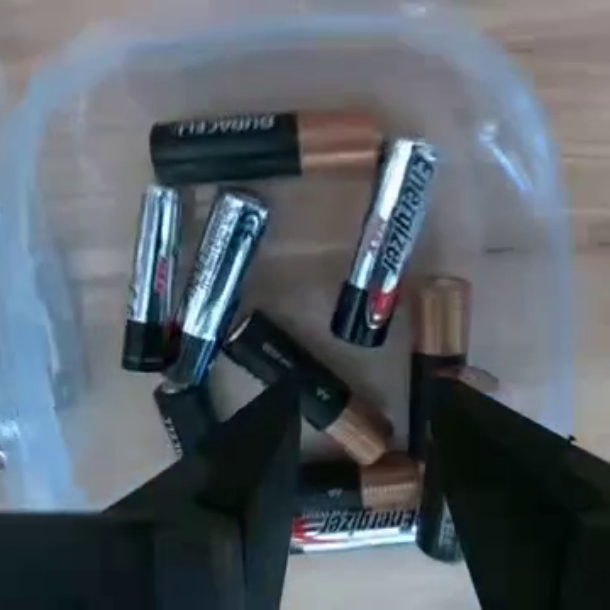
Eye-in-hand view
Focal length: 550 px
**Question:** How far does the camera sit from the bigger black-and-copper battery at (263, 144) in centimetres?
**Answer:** Approximately 12.7cm.

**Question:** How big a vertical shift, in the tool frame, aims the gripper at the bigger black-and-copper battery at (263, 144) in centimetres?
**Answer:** Up: 4.8cm.

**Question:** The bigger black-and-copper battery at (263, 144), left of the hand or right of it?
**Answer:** Left.

